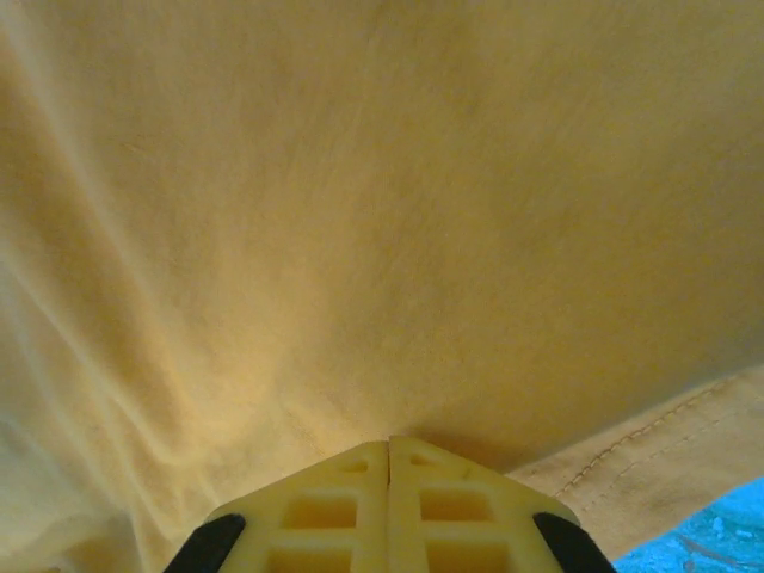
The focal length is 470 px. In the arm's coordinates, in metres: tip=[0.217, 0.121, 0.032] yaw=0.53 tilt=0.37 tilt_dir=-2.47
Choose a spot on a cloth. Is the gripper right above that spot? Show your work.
Cloth: at (357, 180)
Spot straight below the gripper: (409, 419)
Offset right in the picture ≈ -0.013 m
Offset up in the picture ≈ 0.051 m
Picture right, in the arm's axes = (cos(yaw), sin(yaw)) = (cos(0.53), sin(0.53)) = (0.863, 0.506)
Picture up, in the arm's axes = (-sin(yaw), cos(yaw)) = (-0.506, 0.863)
Move = offset right × picture right + offset up × picture up = -0.013 × (0.863, 0.506) + 0.051 × (-0.506, 0.863) = (-0.037, 0.037) m
Goal = tip + move = (0.217, 0.121) + (-0.037, 0.037) = (0.180, 0.158) m
Length of the move = √((-0.037)² + 0.037²) = 0.052 m
Lined up (within 0.02 m)? 0.052 ≥ 0.02, so no
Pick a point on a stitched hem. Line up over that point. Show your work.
Stitched hem: at (645, 449)
Spot straight below the gripper: (409, 419)
Offset right in the picture ≈ 0.049 m
Offset up in the picture ≈ 0.000 m
Picture right, in the arm's axes = (cos(yaw), sin(yaw)) = (cos(0.53), sin(0.53)) = (0.863, 0.506)
Picture up, in the arm's axes = (-sin(yaw), cos(yaw)) = (-0.506, 0.863)
Move = offset right × picture right + offset up × picture up = 0.049 × (0.863, 0.506) + 0.000 × (-0.506, 0.863) = (0.042, 0.025) m
Goal = tip + move = (0.217, 0.121) + (0.042, 0.025) = (0.259, 0.146) m
Length of the move = √(0.042² + 0.025²) = 0.049 m
Lined up before moving (within 0.02 m)? 0.049 ≥ 0.02, so no
